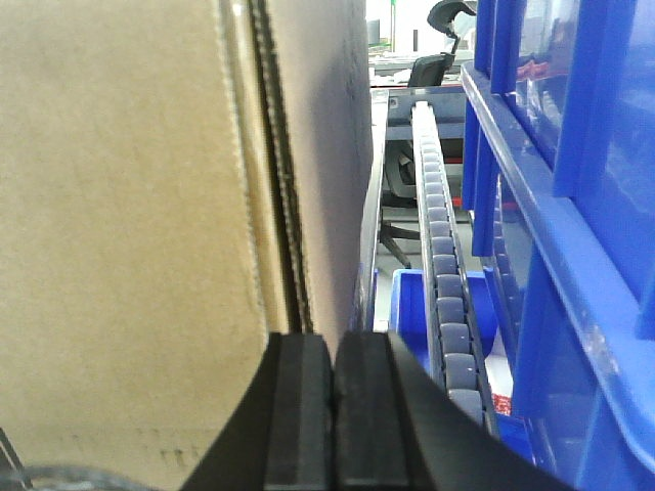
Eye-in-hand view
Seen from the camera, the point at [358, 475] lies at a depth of 6.9cm.
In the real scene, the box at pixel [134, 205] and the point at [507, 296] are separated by 31.2cm, point to point.
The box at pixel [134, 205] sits 15.1cm from the camera.
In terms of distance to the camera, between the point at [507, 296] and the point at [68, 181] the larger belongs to the point at [507, 296].
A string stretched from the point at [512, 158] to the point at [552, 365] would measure 11.8cm.
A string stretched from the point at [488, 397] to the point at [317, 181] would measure 27.0cm.
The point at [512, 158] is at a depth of 29.6cm.
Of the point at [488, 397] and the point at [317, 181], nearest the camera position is the point at [317, 181].
